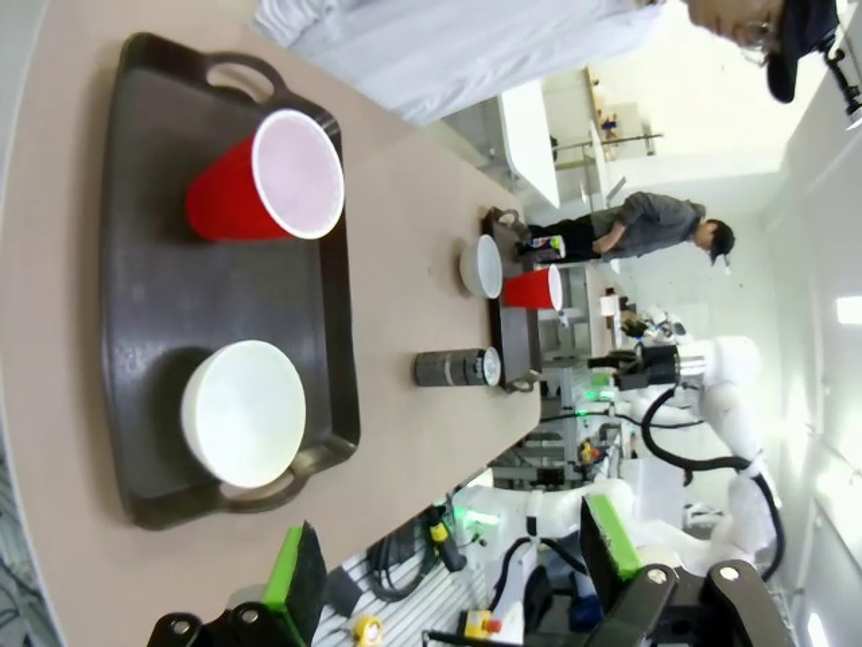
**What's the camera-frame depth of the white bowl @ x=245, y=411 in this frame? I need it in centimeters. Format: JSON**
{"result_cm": 37.4}

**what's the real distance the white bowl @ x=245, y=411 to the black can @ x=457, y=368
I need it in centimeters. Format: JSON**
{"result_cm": 34.5}

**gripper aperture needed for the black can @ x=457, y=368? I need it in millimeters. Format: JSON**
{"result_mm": 48}

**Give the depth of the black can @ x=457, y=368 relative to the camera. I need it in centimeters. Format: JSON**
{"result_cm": 66.1}

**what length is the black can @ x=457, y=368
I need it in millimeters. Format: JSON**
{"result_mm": 123}

